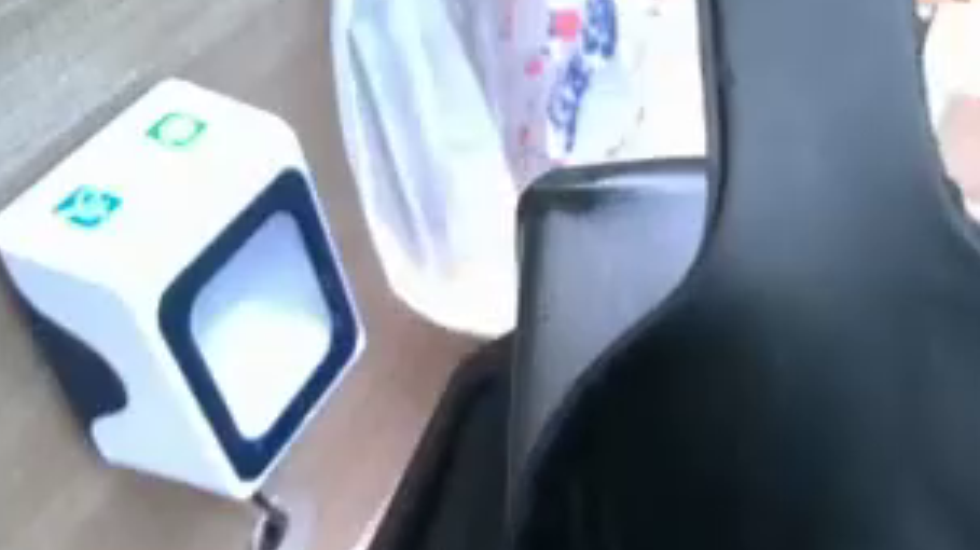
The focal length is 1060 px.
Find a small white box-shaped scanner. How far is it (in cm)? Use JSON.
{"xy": [166, 250], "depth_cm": 32.3}
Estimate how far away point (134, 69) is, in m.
0.354
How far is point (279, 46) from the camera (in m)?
0.427
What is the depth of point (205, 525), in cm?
49.1
